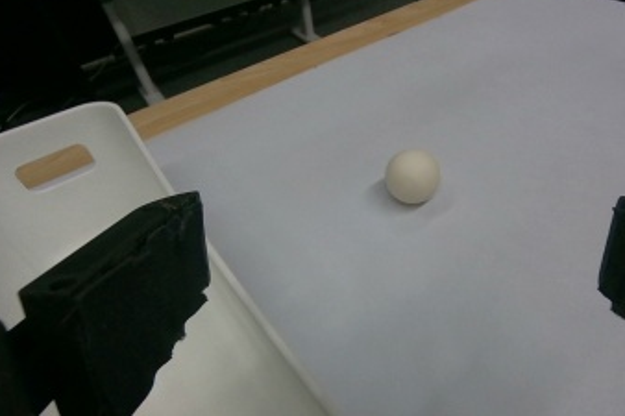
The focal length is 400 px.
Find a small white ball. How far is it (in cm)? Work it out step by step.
Location: (411, 176)
Endpoints: (385, 170), (439, 184)
Span in pixels = sqrt((439 - 385)^2 + (184 - 170)^2) = 56 px
True span: about 4.0 cm
Distance from the camera = focal length * true span / span in pixels = 400 * 4.0 / 56 = 28.6 cm
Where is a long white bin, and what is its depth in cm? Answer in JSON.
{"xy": [47, 213], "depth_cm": 26.2}
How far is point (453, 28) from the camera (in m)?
0.520
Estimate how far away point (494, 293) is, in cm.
24.7
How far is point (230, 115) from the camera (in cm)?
40.2
